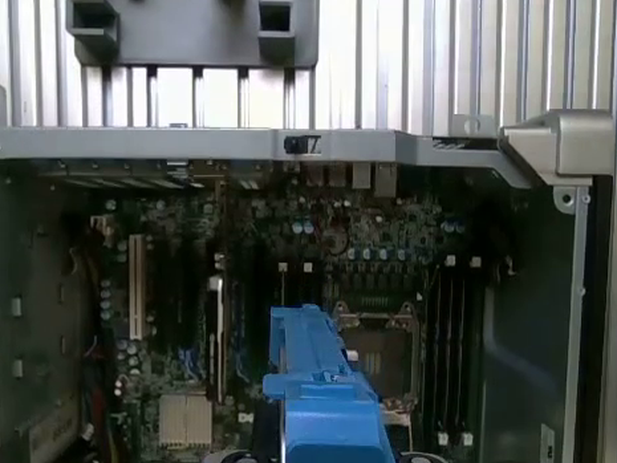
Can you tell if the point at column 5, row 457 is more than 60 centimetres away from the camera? no
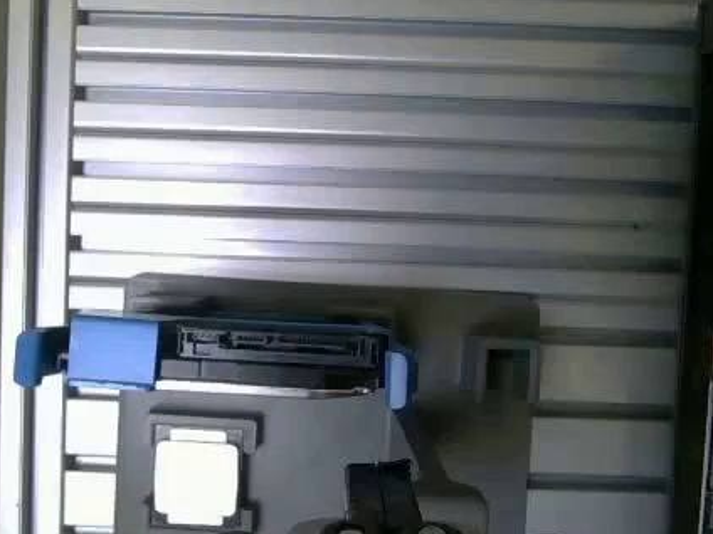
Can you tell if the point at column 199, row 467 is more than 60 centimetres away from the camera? no
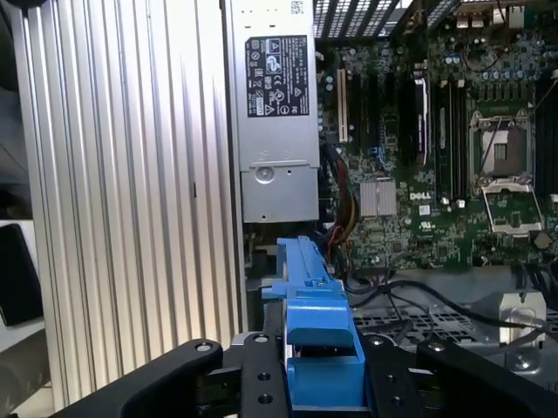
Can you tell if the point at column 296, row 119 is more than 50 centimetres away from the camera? no
